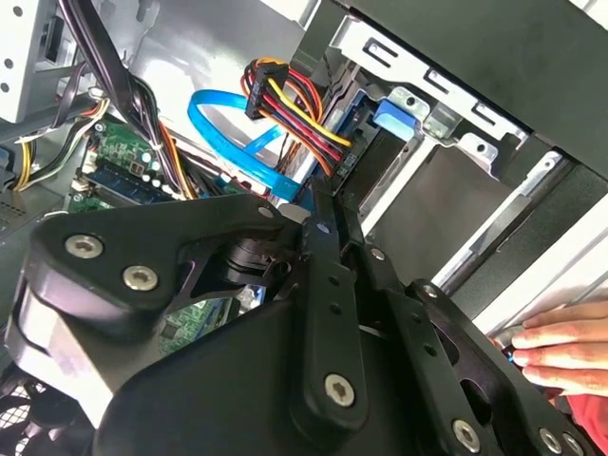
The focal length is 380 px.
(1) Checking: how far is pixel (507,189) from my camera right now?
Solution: 15.8 centimetres
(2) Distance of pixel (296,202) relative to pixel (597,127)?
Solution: 11.2 centimetres
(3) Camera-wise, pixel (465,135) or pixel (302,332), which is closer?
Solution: pixel (302,332)
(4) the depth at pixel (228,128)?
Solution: 31.6 centimetres
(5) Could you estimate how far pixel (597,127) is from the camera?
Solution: 13.4 centimetres
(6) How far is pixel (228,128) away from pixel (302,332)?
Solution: 27.1 centimetres
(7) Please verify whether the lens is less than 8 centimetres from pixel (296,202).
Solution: no
